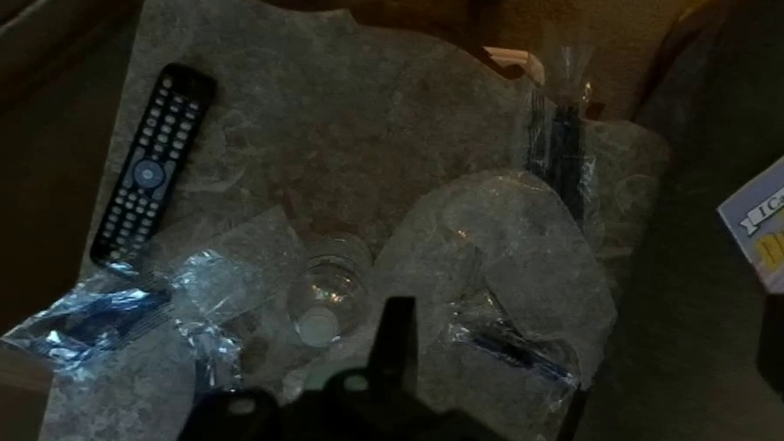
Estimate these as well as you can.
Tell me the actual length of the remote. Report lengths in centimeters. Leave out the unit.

20.3

